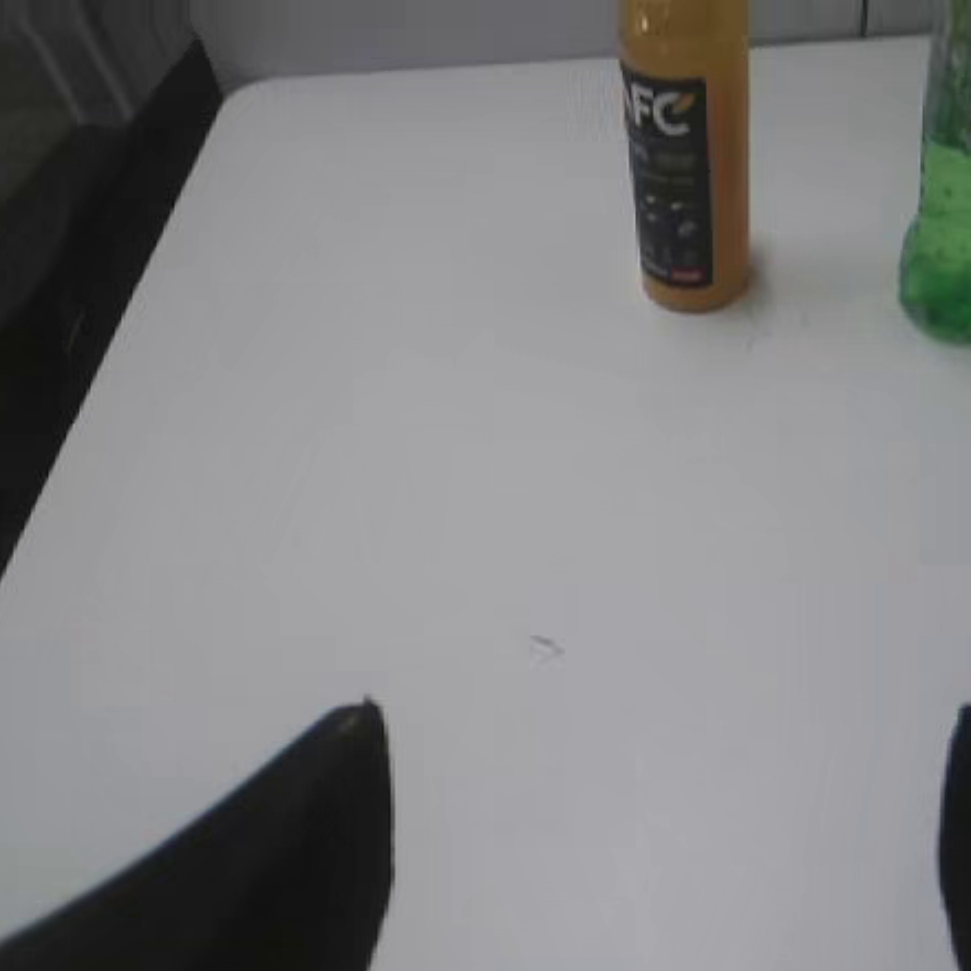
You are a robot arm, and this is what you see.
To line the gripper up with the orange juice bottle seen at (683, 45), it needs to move 1.1 cm right.
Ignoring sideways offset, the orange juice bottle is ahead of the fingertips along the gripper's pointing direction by 35.1 cm.
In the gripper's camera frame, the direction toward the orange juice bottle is up.
